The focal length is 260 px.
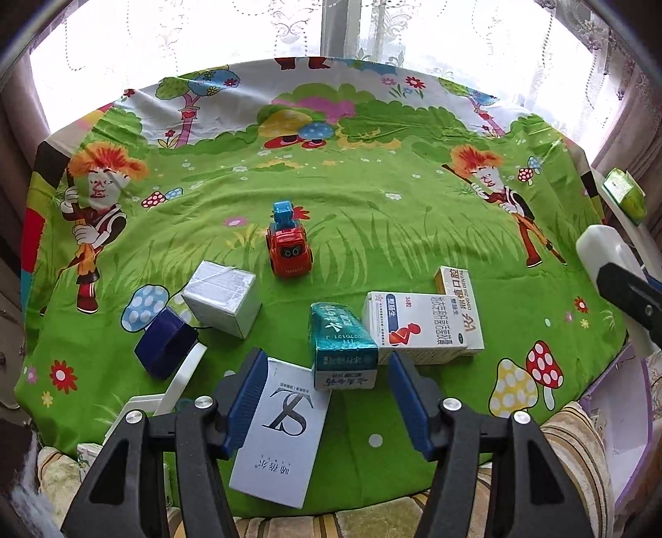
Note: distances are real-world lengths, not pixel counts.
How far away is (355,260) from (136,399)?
210 mm

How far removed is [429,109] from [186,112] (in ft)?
1.47

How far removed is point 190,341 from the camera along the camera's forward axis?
17.0cm

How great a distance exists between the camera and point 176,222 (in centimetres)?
25.0

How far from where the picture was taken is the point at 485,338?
19.0 centimetres

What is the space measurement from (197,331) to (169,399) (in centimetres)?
7.9

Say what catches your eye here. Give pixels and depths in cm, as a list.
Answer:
- teal box [341, 344]: 11.9 cm
- silver-white cube box [221, 298]: 15.5 cm
- dark blue box [164, 348]: 14.8 cm
- white medicine box [418, 327]: 15.2 cm
- red toy car [288, 248]: 19.5 cm

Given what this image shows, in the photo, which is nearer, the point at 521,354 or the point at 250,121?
the point at 521,354

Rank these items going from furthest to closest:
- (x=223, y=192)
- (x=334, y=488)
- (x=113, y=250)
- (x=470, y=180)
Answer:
(x=470, y=180) → (x=223, y=192) → (x=113, y=250) → (x=334, y=488)

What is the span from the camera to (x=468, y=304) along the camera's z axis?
0.19 metres

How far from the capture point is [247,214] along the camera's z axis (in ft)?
0.84

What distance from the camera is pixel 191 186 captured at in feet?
0.95

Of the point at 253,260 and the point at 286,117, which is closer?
the point at 253,260

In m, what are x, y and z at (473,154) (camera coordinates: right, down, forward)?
(0.260, -0.234, 0.355)

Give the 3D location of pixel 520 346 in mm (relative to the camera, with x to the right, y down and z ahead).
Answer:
(183, 56, 186)

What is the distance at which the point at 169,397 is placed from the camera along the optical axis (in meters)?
0.10

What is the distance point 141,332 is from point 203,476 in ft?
0.60

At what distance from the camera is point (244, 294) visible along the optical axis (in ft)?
0.52
